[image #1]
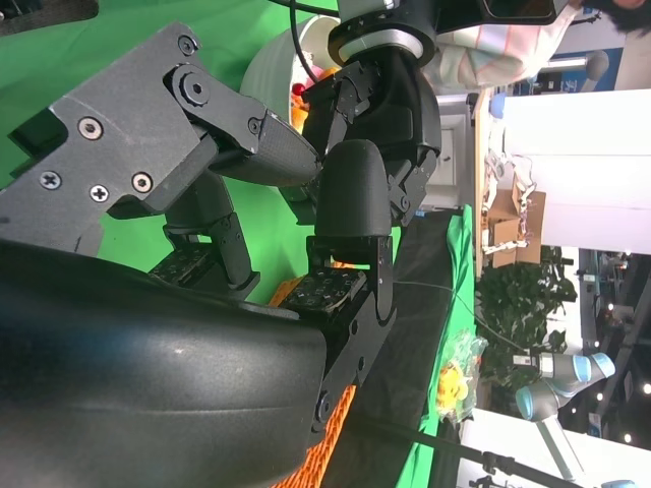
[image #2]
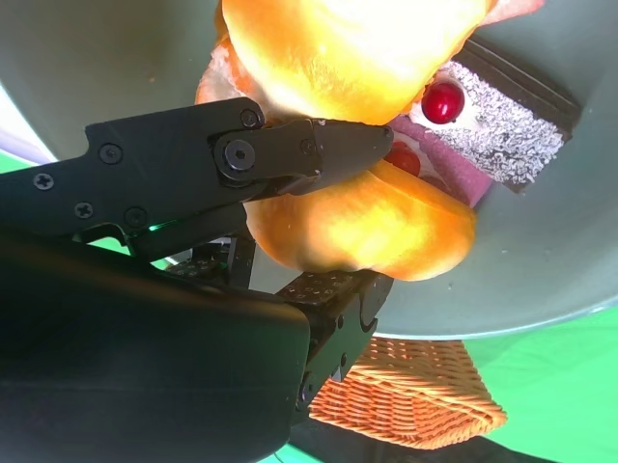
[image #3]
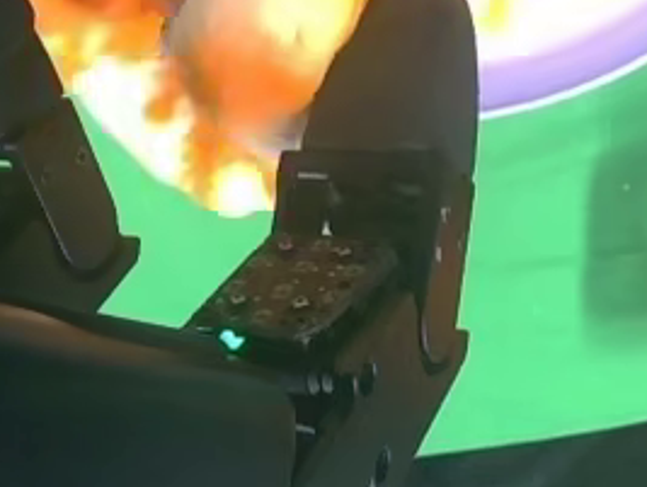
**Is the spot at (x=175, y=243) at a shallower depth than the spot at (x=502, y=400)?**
yes

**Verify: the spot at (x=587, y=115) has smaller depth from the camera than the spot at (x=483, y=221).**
yes

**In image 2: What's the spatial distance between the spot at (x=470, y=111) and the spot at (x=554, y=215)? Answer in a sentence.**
Measured in 3D, the distance from the spot at (x=470, y=111) to the spot at (x=554, y=215) is 5.1 centimetres.

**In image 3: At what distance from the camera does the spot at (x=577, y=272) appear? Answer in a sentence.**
The spot at (x=577, y=272) is at a depth of 41.4 centimetres.

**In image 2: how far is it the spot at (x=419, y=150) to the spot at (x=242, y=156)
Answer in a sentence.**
As the crow flies, the spot at (x=419, y=150) to the spot at (x=242, y=156) is 7.7 centimetres.

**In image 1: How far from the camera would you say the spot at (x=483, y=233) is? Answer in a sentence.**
Seen from the camera, the spot at (x=483, y=233) lies at a depth of 226.0 centimetres.

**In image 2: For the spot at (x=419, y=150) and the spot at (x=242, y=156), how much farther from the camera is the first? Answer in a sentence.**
Relative to the camera, the spot at (x=419, y=150) is deeper than the spot at (x=242, y=156) by 4.6 centimetres.

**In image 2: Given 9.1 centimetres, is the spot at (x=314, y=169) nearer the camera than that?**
no

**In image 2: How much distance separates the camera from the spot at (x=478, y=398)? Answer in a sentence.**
The spot at (x=478, y=398) has a depth from the camera of 23.9 centimetres.

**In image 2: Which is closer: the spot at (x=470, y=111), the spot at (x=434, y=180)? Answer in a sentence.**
For the spot at (x=470, y=111) versus the spot at (x=434, y=180), closer to the camera is the spot at (x=470, y=111).

